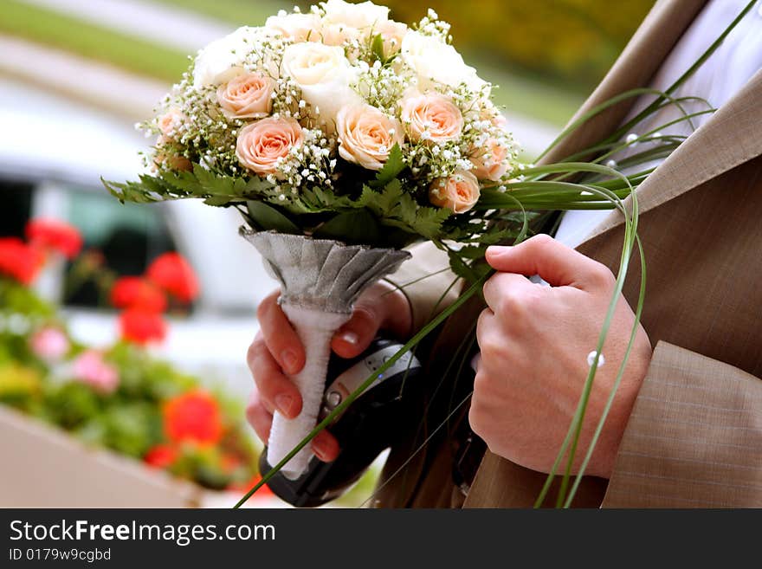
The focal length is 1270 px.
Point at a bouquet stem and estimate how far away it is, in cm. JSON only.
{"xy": [306, 384], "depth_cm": 59.8}
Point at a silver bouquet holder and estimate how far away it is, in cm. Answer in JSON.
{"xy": [314, 317], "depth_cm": 58.5}
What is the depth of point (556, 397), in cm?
48.7
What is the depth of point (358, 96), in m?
0.517
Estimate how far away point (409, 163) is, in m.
0.509
